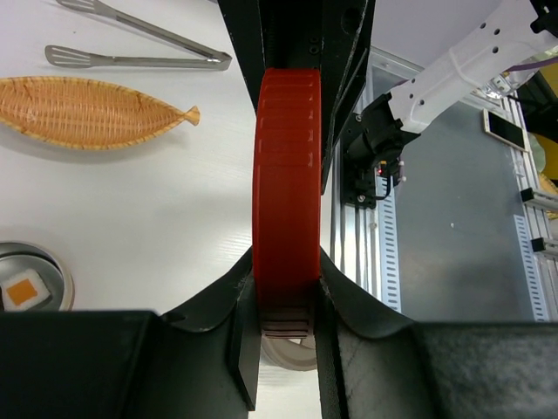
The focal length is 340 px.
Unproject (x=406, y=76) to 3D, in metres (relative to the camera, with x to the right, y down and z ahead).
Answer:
(0.288, -0.312, 0.790)

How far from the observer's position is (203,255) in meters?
0.47

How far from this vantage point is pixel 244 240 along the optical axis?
0.51 metres

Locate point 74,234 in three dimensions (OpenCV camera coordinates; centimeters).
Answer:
(-26.0, 3.0, 42.1)

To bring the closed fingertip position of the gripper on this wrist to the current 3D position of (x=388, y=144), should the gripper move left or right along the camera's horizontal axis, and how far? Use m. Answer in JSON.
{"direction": "right", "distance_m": 0.162}

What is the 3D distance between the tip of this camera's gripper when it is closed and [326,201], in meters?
0.45

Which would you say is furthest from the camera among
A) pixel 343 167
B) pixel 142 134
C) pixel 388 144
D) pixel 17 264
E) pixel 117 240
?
pixel 343 167

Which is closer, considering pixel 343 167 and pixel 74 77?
pixel 74 77

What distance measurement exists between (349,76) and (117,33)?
51.6 cm

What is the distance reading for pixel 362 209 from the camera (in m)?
0.61

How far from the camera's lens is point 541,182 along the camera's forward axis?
89.3 cm

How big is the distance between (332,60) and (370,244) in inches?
19.01

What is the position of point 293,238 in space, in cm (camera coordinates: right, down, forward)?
(0.3, 0.9, 10.2)

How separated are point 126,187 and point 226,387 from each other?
1.488 feet

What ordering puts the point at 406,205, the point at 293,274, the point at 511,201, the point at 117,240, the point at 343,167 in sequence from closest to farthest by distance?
the point at 293,274 → the point at 117,240 → the point at 343,167 → the point at 406,205 → the point at 511,201

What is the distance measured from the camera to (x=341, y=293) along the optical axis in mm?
91

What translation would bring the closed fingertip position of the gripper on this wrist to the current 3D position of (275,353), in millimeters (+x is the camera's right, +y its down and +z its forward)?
(-10, 155, 262)

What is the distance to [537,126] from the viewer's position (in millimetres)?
1803

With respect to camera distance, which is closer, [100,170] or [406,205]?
[100,170]

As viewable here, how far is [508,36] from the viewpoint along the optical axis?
14.85 inches

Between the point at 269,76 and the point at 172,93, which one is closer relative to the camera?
the point at 269,76

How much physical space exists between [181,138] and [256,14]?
406 millimetres

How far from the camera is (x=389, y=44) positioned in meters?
0.77

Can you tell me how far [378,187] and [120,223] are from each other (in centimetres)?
44.5

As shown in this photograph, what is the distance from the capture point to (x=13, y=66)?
0.46 metres

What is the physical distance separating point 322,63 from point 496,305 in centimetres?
69.7

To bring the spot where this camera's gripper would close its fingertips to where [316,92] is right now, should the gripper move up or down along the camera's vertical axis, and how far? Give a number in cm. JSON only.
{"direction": "up", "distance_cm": 5.9}
